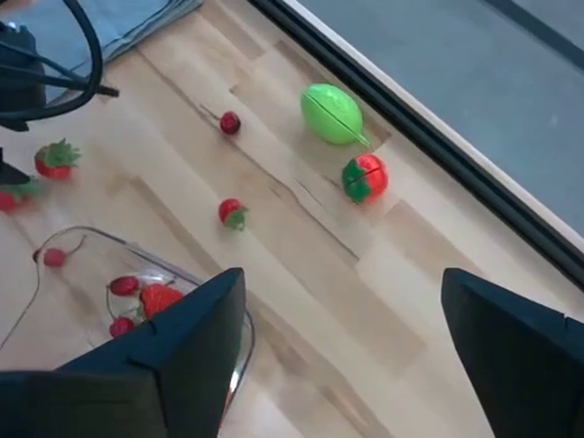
Rotate the picture 90 degrees clockwise. Does the green fruit seen at (331,108) end up below or above the red strawberry seen at (57,156)?
Answer: below
A box must be placed so both the red berry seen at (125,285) and the green fruit seen at (331,108) are to its right in the image. Which one should it sit just beside, the red berry or the green fruit seen at (331,108)?
Answer: the red berry
Is the red berry's pixel x-coordinate less than half the image width?
Answer: yes
